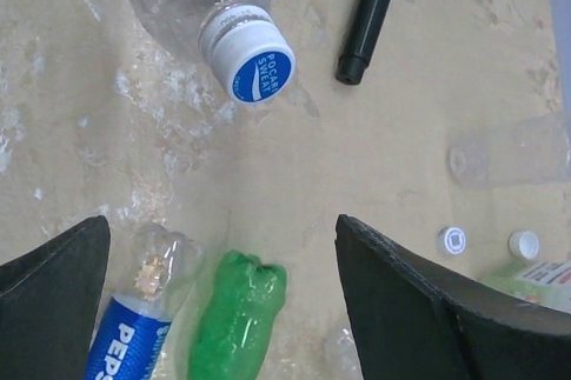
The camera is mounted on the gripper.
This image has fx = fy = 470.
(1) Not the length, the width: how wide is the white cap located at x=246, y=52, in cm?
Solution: About 2.9 cm.
